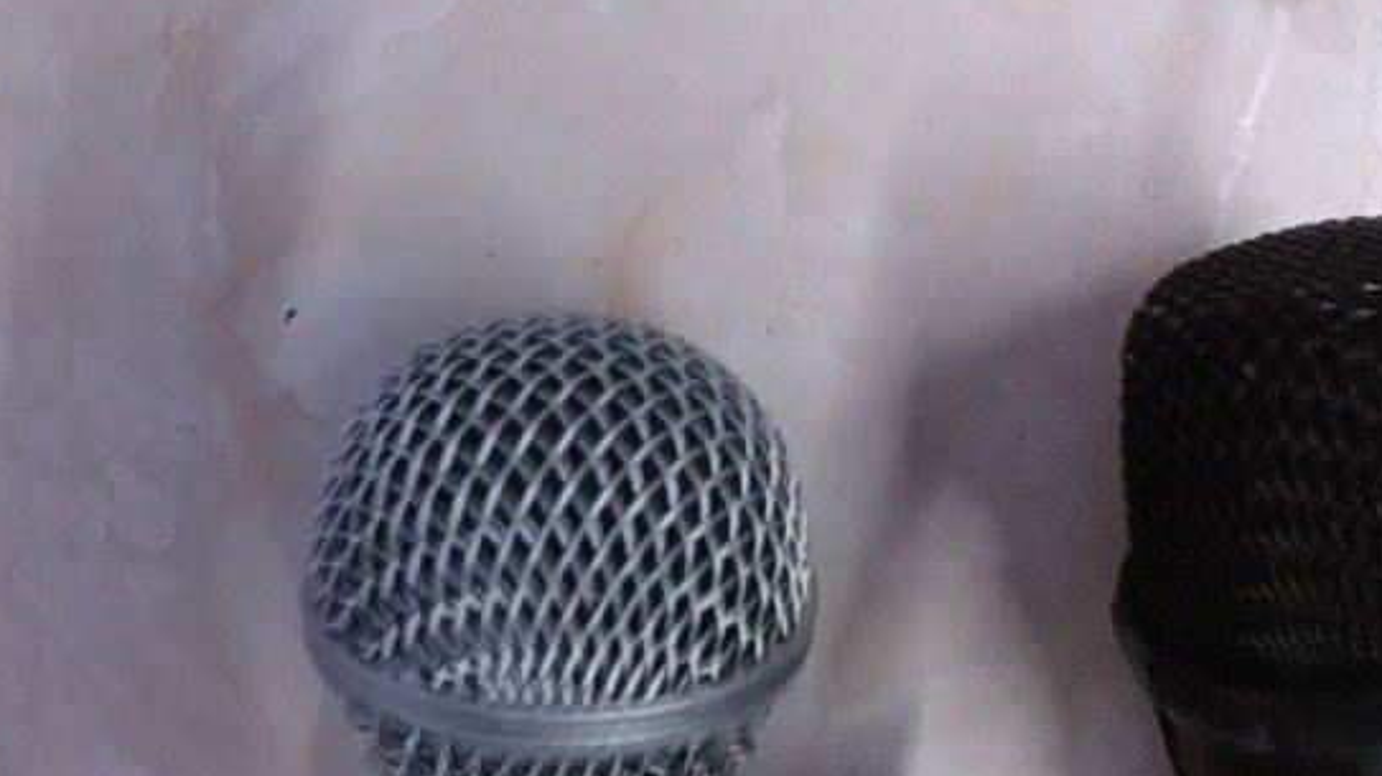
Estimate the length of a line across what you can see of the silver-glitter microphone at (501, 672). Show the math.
True span: about 4.1 cm
Edge pixels: (321, 672), (792, 672)
Span in the image = 792 - 321 = 471 px
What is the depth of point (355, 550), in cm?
7.3
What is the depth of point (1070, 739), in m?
0.103
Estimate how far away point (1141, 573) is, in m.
0.073
